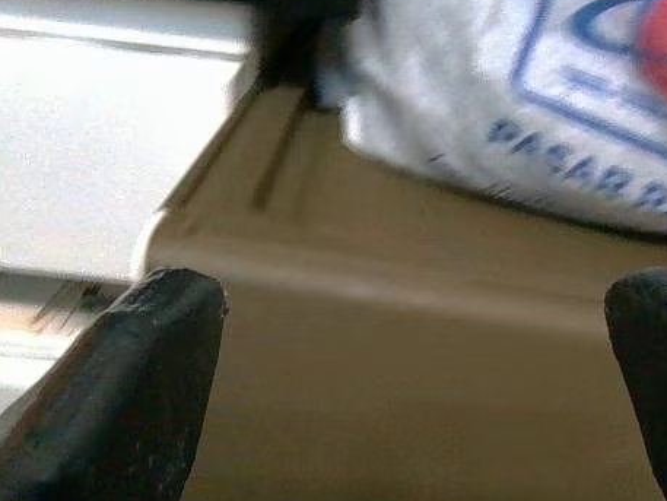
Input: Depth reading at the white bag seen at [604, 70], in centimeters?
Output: 24.8
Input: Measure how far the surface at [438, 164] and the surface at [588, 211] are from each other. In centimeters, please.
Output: 7.9
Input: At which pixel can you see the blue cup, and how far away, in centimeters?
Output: Can't see any blue cup
